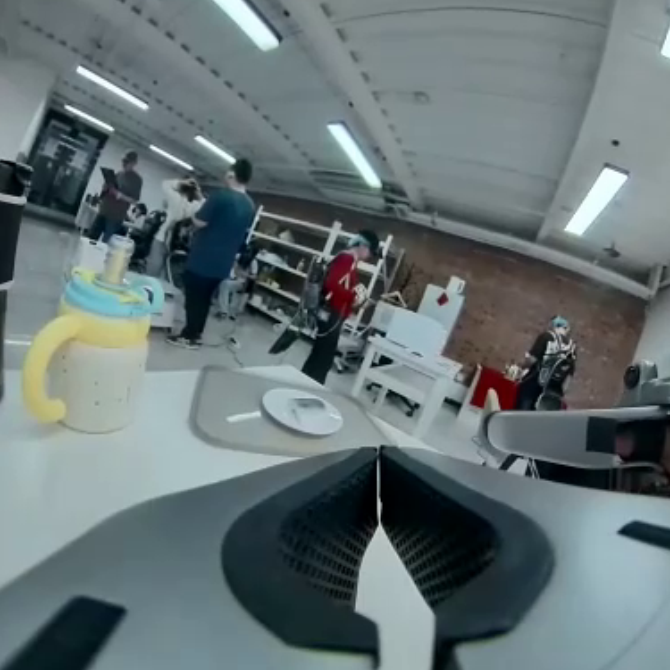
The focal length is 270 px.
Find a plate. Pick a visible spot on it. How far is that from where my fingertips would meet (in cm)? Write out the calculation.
Where the fingertips would meet: at (395, 434), depth ≈ 11.0 cm
Plate: at (301, 413), depth ≈ 46.8 cm
Ahead = object depth - fingertip depth = 46.8 - 11.0 = 35.8 cm
Right of the fingertips ≈ -14.7 cm
Down from the fingertips ≈ 13.7 cm
Total distance = √(ahead² + right² + down²) = √(35.8² + (-14.7)² + 13.7²) = 41.1 cm
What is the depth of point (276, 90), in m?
2.563
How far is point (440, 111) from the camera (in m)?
2.166
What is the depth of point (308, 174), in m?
4.302
